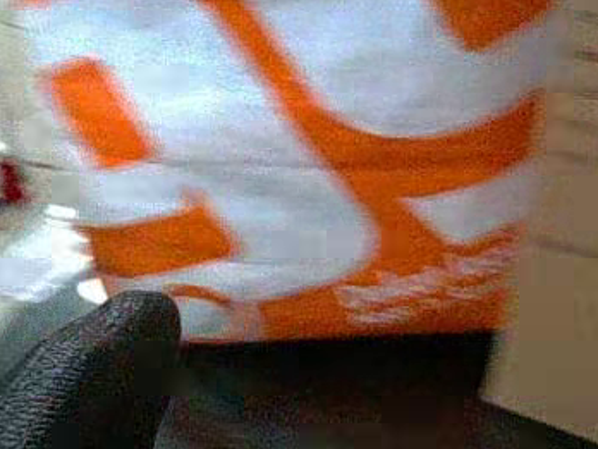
Prompt: Work out how far the spot at 198,196 is from the camera's viewpoint. Give it in centimeters. Tell me briefly.
Response: Maybe 34.9 cm.

Prompt: From where this photo was taken, how far away is the spot at 305,312? Give it in centimeters. Tell me briefly.
Response: About 38.0 cm.

Prompt: i need the depth for the spot at 119,298
Give it in centimeters. Tell me briefly.
Response: Depth: 9.5 cm.

Prompt: Which one is farther, camera-wise: the spot at 76,61 or the spot at 18,267? Tell me briefly.
Response: the spot at 18,267

